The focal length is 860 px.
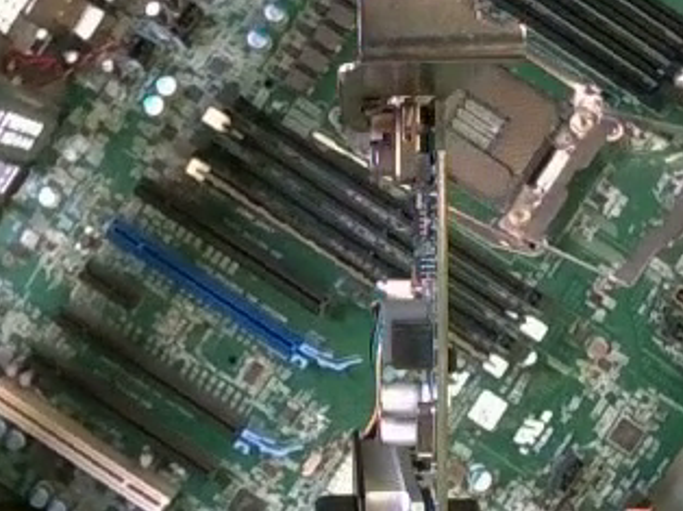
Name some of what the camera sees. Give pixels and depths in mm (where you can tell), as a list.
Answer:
- gpu (427, 279)
- CPU socket (520, 146): 343 mm

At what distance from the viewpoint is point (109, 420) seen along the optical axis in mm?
349

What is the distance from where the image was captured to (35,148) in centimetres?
34.4

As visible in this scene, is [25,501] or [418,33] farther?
[25,501]

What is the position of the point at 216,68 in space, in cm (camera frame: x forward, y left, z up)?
(34.8, 5.1, 7.6)

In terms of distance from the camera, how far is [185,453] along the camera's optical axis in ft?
1.13

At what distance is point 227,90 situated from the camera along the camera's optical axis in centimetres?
34.5

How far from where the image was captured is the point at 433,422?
14.3cm

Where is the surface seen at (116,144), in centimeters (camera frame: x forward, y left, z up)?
(35.0, 9.2, 4.5)

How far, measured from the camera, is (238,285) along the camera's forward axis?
348 mm

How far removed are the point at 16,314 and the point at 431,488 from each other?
0.852 ft

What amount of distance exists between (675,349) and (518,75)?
0.13 metres

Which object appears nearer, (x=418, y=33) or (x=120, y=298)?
(x=418, y=33)

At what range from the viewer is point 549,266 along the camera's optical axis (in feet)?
1.13

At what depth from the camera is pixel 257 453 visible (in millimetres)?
348

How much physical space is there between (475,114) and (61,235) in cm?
17.5

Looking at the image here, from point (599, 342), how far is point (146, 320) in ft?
0.60
